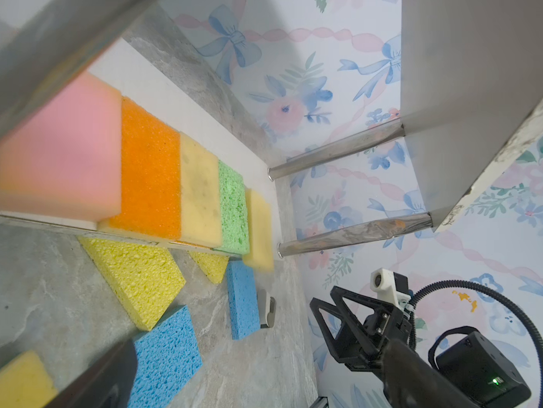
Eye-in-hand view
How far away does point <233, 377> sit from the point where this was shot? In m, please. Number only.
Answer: 0.400
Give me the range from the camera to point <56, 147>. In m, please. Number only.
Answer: 0.154
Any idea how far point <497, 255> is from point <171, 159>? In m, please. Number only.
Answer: 0.800
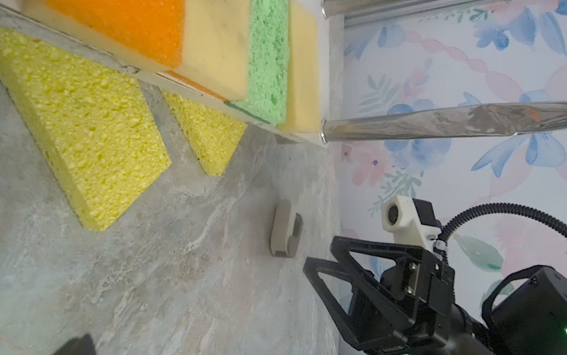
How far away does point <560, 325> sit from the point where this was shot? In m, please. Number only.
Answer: 0.295
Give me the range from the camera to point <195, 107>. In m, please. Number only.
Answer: 0.313
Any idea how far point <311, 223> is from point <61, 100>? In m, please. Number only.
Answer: 0.456
